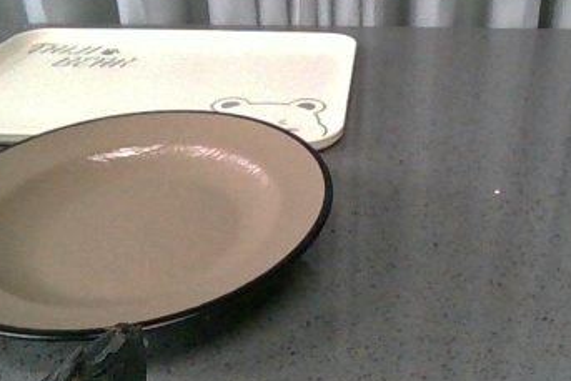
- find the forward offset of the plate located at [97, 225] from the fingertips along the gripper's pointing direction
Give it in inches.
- 10.0 inches
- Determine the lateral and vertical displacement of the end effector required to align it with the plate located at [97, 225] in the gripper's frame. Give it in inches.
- left by 6.2 inches; down by 5.6 inches
